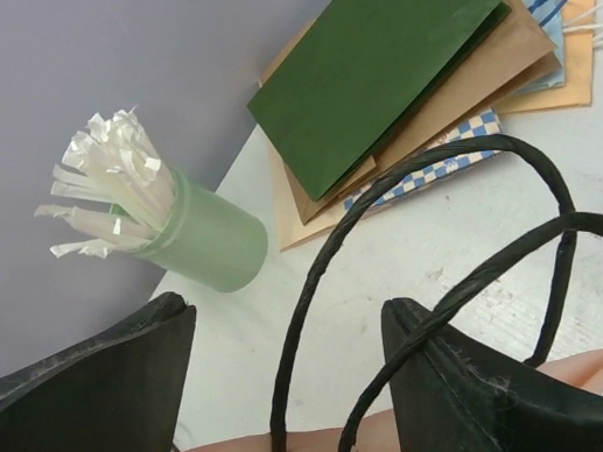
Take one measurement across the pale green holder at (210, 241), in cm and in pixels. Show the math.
Real span: about 9.6 cm
Opposite edges: (188, 278), (224, 201)
Span in pixels = sqrt((224 - 188)^2 + (278 - 201)^2) = 85 px
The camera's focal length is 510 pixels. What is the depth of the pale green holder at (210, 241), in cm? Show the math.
Depth = focal length * real span / span in pixels = 510 * 9.6 / 85 = 57.6 cm
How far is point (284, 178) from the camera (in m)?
0.642
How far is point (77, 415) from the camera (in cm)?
7.0
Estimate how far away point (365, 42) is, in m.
0.561
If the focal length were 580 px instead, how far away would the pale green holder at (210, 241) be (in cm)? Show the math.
Depth = focal length * real span / span in pixels = 580 * 9.6 / 85 = 65.5 cm
